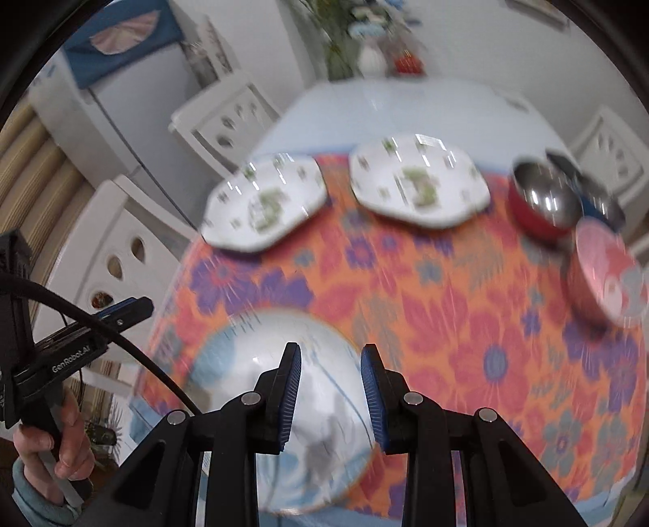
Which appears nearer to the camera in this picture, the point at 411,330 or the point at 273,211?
the point at 411,330

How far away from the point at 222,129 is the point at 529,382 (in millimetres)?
723

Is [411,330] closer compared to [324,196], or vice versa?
[411,330]

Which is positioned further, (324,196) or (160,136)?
(160,136)

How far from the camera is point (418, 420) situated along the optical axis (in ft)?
0.212

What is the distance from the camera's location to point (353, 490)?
0.165 metres

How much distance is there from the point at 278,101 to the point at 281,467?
35.22 inches

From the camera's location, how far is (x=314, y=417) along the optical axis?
188mm

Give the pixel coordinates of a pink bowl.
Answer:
[604,280]

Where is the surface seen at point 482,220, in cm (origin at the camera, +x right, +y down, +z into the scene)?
(19.7, -8.5, 26.4)

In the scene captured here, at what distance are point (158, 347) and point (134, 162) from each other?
0.803m

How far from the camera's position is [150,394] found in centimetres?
24.1

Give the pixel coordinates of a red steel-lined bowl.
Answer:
(544, 203)

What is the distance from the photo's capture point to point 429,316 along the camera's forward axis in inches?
8.98

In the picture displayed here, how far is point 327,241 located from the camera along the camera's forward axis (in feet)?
0.965

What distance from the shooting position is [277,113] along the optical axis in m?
0.632

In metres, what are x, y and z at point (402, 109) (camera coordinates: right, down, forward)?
(0.177, -0.415, 0.452)

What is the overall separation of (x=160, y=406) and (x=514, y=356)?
399 mm

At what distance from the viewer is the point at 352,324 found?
9.49 inches
